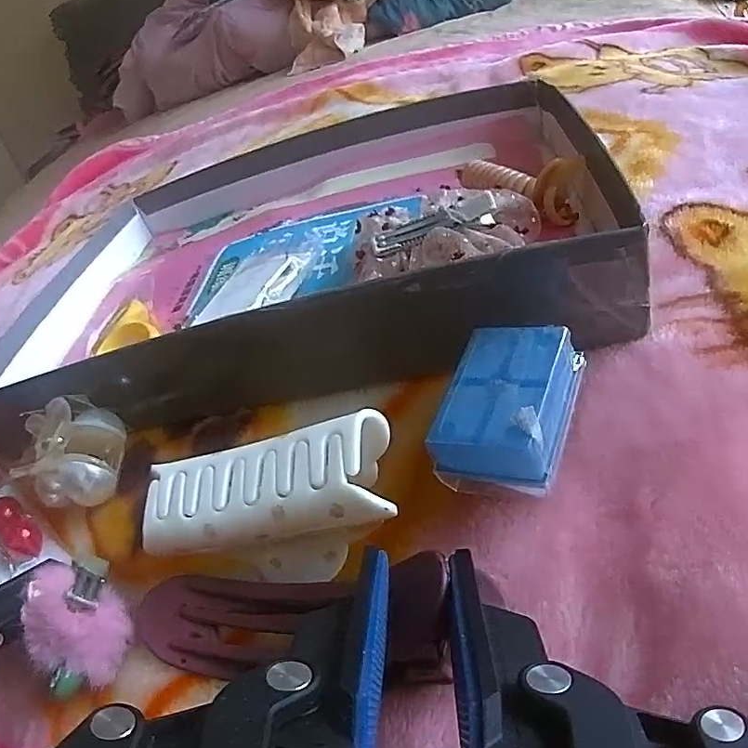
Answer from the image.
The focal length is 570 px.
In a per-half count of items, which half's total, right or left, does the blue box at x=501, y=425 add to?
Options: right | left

right

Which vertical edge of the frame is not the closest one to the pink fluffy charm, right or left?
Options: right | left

right

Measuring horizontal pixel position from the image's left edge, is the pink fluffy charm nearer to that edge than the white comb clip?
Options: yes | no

yes

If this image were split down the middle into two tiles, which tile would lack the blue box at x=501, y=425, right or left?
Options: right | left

left

